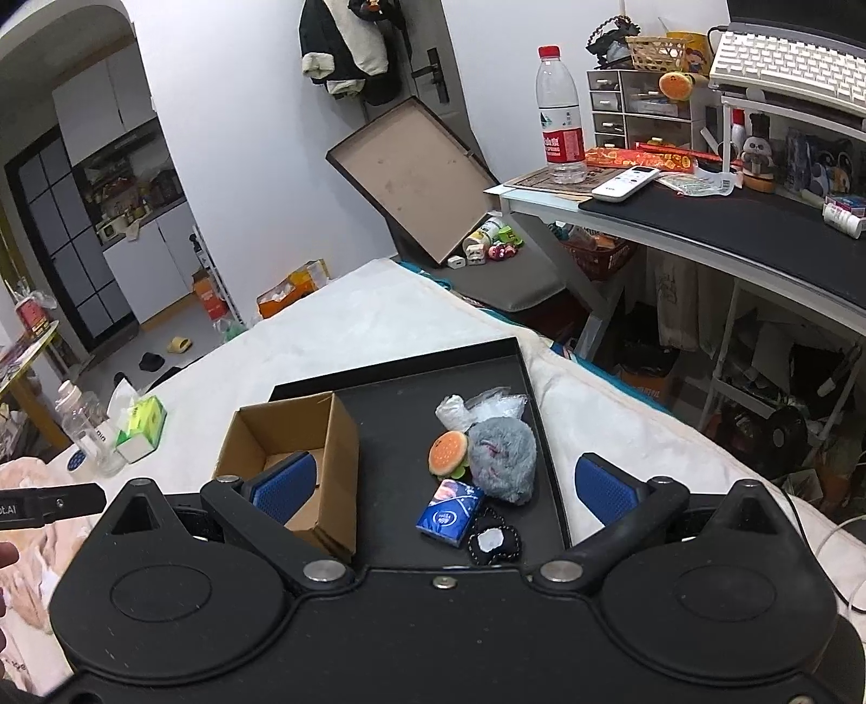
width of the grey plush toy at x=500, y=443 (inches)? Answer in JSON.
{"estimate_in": 2.7}
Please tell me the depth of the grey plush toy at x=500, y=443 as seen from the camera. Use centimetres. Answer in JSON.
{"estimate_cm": 40.7}
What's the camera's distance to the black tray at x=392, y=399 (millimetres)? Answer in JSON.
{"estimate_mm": 596}
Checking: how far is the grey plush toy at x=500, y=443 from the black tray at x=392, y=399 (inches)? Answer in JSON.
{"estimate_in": 9.2}
